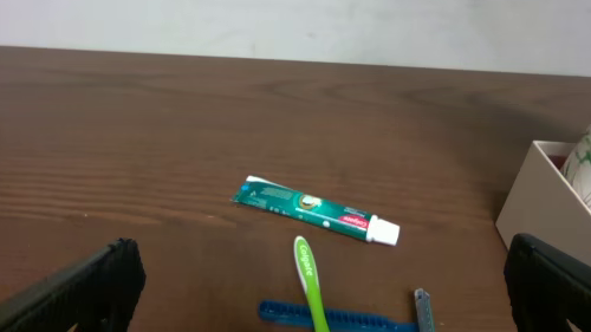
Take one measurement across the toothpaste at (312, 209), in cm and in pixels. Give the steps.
Actual size ≈ 14.1 cm
Opposite edges: (241, 188), (397, 235)
Size in the image = √((397 − 241)² + (235 − 188)²) = 163 px
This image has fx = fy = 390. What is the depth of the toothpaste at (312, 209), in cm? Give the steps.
Distance from the camera = focal length × actual size ÷ size in the image = 390 × 14.1 ÷ 163 = 33.7 cm
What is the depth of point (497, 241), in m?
0.324
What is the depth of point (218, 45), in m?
0.600
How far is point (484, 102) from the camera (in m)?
0.542
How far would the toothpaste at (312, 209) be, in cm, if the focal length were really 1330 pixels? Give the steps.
Distance from the camera = focal length × actual size ÷ size in the image = 1330 × 14.1 ÷ 163 = 115.0 cm
